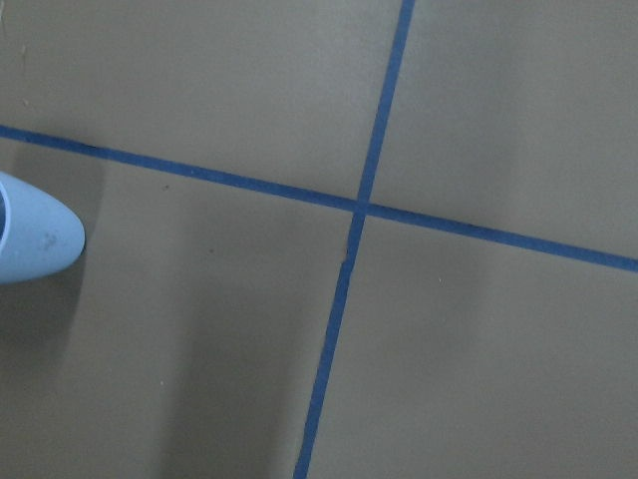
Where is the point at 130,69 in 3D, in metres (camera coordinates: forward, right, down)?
(0.388, -0.160, -0.142)

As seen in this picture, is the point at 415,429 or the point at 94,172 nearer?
the point at 415,429

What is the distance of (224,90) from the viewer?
1.257 ft

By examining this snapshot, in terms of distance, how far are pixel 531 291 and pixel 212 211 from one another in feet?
0.857

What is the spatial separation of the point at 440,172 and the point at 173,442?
30.1 centimetres

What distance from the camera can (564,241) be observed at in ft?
1.186

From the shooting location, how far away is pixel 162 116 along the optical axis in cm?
38.4

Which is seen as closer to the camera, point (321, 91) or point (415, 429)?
point (415, 429)

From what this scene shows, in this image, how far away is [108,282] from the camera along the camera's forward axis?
0.375 m

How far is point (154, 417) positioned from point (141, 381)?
0.030 m

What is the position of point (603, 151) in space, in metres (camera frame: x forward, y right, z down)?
(0.365, 0.225, -0.069)

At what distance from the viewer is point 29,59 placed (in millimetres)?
393

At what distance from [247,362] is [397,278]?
0.446ft

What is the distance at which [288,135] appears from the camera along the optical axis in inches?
14.87

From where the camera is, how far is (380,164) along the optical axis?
0.373 metres

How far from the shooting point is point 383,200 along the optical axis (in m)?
0.370

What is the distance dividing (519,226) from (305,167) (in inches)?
6.95

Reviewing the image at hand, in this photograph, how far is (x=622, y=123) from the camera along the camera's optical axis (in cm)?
36.6

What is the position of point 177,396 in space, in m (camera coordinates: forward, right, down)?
(0.366, -0.113, 0.126)

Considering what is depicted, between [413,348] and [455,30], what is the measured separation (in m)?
0.260
